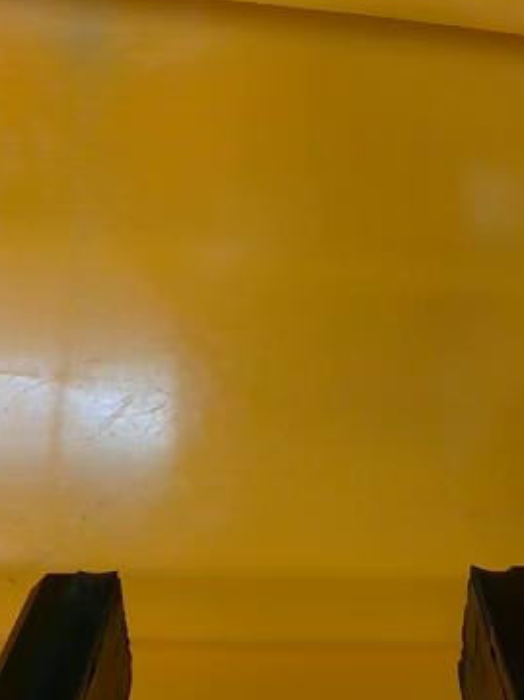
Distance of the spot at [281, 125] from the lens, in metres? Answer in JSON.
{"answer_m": 0.222}
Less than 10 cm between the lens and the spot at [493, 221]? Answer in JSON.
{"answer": false}
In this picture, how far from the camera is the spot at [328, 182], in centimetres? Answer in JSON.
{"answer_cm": 23.2}
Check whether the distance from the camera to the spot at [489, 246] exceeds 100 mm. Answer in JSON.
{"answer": true}
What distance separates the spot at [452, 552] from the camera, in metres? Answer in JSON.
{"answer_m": 0.324}
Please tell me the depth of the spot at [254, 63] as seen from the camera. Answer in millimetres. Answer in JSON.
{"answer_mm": 211}
